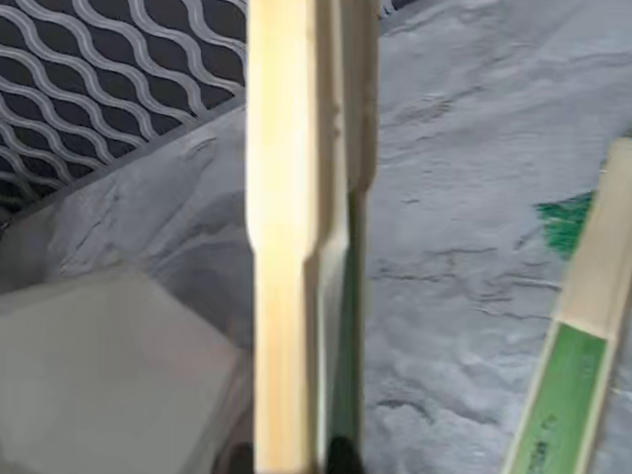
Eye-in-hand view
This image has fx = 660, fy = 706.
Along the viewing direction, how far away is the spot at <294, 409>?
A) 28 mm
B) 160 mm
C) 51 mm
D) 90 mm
D
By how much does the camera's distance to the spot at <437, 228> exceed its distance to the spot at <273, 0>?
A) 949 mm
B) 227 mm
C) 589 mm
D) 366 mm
D
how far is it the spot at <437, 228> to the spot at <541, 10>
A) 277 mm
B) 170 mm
B
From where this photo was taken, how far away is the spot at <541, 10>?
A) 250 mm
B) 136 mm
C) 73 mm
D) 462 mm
D
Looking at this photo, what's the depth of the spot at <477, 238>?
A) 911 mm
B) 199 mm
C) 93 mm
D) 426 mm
D
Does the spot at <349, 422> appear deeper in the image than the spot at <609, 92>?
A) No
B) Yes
A
